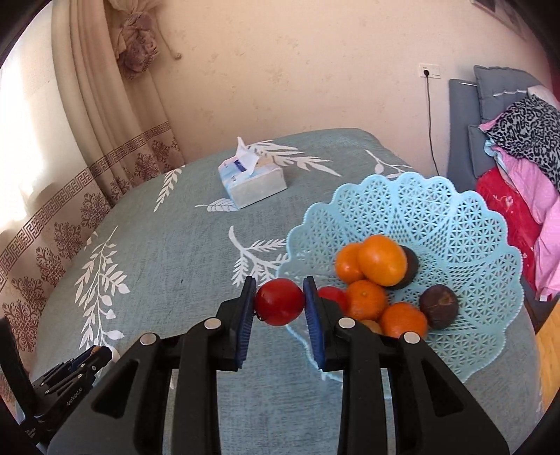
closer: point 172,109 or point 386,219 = point 386,219
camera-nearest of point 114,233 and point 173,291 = point 173,291
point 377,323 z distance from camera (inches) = 6
